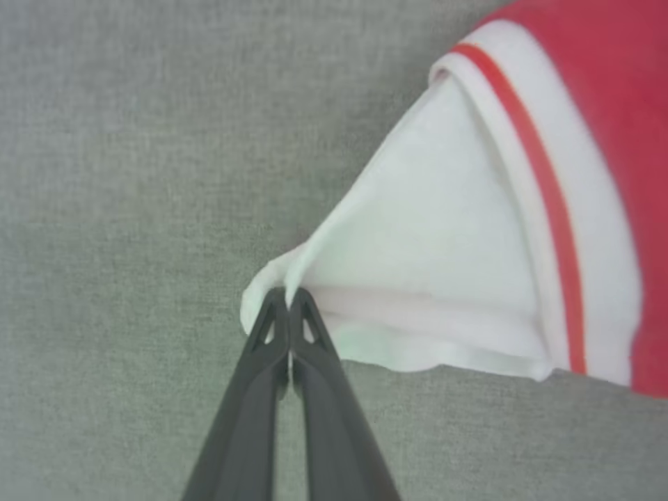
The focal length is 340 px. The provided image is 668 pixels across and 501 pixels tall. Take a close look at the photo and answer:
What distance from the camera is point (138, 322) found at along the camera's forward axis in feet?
0.425

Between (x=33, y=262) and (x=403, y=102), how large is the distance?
0.161 meters

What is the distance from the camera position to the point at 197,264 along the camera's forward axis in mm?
127

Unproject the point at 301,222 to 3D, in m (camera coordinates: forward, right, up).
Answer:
(0.124, -0.012, 0.010)

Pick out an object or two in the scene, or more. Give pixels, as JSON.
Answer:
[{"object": "white sleeve", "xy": [428, 278]}]

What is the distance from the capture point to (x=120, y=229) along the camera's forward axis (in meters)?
0.126

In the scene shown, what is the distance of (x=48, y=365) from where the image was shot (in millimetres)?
132

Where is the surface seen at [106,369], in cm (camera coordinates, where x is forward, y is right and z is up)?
(13.2, -9.4, -4.9)

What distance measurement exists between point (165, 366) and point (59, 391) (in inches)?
2.04

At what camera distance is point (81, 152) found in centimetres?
12.6

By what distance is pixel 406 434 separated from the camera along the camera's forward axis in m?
0.136

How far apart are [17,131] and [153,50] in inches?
2.76

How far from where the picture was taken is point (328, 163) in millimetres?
123

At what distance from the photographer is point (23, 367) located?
0.133 metres

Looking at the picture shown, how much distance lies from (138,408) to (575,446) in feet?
0.560
